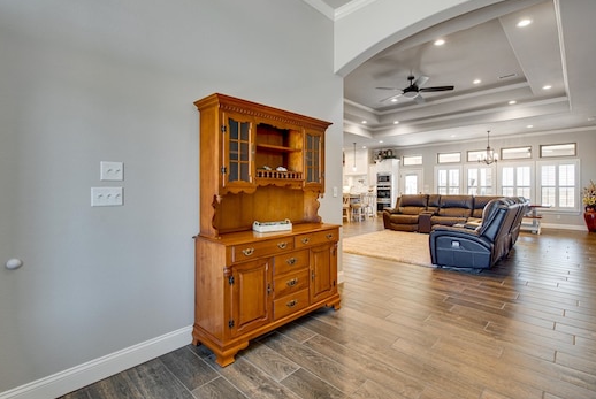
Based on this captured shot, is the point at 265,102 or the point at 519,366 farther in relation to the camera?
the point at 265,102

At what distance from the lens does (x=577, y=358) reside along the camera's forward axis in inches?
85.0

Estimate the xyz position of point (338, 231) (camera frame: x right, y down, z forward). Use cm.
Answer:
(45, 34, 316)

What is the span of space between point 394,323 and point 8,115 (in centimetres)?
319

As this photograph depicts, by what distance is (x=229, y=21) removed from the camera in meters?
2.68

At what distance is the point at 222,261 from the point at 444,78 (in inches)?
245

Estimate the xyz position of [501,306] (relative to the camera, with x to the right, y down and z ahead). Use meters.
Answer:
(2.17, 1.13, 3.09)

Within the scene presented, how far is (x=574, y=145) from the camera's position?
27.6 feet

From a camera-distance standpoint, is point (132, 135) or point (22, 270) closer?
point (22, 270)

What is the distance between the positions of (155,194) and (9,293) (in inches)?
37.4

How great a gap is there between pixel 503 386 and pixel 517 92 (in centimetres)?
710

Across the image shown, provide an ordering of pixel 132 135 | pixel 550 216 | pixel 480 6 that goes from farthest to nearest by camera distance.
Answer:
pixel 550 216
pixel 480 6
pixel 132 135

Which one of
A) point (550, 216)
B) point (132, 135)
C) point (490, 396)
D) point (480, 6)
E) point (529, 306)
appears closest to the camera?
point (490, 396)

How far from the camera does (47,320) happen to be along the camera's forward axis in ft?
6.24

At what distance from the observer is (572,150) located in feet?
27.8

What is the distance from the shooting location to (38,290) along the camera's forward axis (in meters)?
1.87

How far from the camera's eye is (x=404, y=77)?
6.12 metres

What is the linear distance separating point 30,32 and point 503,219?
533cm

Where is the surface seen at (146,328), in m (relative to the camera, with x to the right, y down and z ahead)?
(-1.12, 0.95, 2.31)

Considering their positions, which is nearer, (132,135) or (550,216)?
(132,135)

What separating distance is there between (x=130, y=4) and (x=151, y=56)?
37 cm

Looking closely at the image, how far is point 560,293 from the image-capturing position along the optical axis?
3404 millimetres

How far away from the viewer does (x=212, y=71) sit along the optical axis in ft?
8.46
